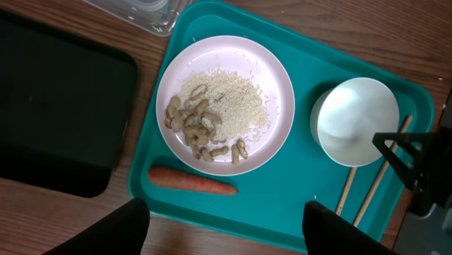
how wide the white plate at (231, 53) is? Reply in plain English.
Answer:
I'd estimate 7.3 inches.
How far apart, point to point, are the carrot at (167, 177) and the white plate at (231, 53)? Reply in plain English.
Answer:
~7.3 inches
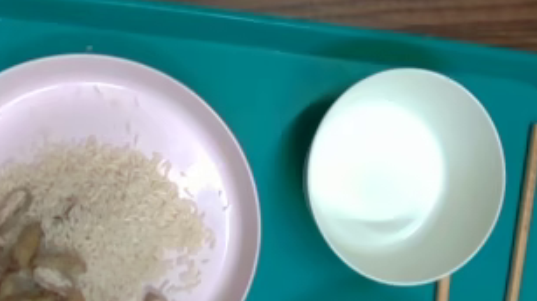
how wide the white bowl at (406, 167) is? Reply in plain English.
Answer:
I'd estimate 4.5 inches.
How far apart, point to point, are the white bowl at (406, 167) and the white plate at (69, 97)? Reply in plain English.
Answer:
~8.1 inches
